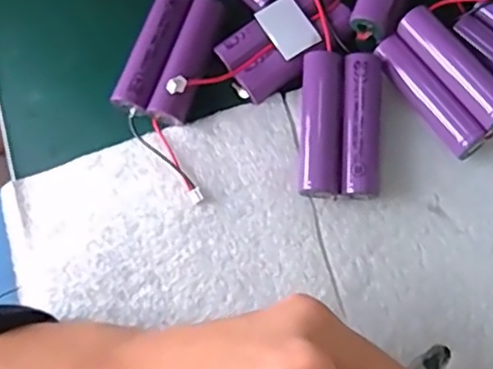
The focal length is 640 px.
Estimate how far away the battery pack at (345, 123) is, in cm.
29.5
